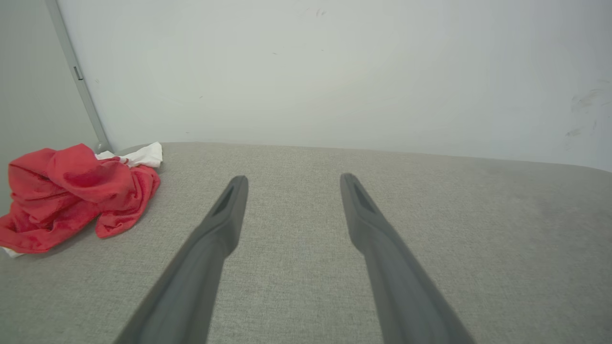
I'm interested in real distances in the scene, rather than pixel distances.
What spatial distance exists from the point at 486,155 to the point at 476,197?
457mm

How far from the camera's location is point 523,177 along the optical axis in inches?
15.97

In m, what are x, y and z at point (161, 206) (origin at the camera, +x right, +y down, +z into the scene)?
(-0.185, 0.055, 0.296)

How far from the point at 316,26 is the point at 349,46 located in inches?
3.63

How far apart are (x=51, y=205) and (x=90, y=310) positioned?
122 millimetres

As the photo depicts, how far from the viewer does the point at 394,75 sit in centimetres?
59.2

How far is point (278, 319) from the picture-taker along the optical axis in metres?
0.189

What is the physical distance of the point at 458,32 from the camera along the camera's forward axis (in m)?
0.538

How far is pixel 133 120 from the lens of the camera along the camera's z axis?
2.292 feet

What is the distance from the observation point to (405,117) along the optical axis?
643 mm

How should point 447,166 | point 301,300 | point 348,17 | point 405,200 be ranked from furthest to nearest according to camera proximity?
point 348,17, point 447,166, point 405,200, point 301,300

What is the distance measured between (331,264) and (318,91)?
49.1 cm

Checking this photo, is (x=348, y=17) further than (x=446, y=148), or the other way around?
(x=446, y=148)

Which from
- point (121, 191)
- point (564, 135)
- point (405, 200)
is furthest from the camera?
point (564, 135)

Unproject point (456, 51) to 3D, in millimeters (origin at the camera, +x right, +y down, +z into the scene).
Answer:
(369, -276, 557)

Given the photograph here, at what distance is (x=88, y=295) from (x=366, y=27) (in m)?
0.656

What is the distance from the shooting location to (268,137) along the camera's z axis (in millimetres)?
699

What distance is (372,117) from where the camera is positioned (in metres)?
0.649

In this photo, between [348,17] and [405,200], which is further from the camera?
[348,17]

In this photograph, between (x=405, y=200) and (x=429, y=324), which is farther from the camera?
(x=405, y=200)

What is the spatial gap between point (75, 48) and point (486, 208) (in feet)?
3.279

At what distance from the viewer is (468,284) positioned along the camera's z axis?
218mm

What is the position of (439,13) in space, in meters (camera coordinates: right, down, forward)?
(0.309, -0.348, 0.522)
